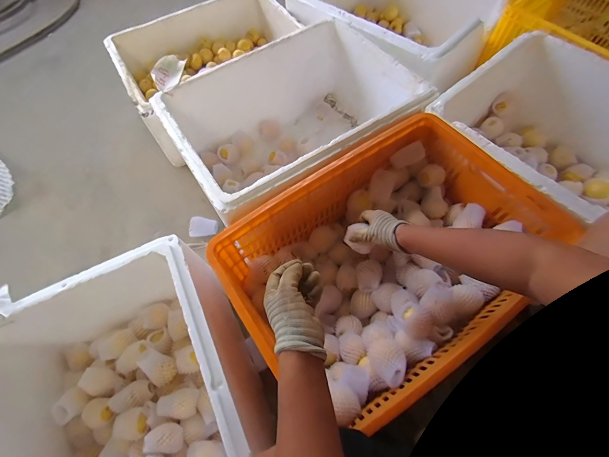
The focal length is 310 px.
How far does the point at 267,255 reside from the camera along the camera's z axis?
2.448ft

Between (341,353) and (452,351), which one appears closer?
(452,351)

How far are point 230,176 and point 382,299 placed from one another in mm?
596

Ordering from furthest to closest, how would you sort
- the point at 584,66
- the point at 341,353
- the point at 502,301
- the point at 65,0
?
1. the point at 65,0
2. the point at 584,66
3. the point at 341,353
4. the point at 502,301

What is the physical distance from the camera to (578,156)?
3.037ft

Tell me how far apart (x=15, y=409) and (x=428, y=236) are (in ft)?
2.71

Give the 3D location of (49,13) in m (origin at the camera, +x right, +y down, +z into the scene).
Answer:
(-1.282, -1.081, 1.568)

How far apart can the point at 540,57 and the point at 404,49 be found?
0.36 metres

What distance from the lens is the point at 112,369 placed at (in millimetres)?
710

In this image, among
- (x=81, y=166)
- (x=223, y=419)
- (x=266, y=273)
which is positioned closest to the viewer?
(x=223, y=419)

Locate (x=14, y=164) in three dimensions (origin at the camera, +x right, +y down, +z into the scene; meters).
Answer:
(-1.032, -0.226, 1.110)

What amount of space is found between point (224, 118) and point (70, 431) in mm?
866

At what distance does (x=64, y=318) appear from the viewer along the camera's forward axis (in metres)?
0.74

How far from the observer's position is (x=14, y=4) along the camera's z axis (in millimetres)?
1614

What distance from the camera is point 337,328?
2.236 ft

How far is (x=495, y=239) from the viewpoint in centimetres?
43.3

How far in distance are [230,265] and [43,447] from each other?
485 mm

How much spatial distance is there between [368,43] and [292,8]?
371 millimetres

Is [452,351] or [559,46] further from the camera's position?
[559,46]

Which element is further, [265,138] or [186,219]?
[265,138]

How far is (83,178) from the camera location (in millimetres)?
1068

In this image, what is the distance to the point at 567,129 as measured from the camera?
909mm

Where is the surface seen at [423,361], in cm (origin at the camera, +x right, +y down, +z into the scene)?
(20.5, 22.9, 53.9)
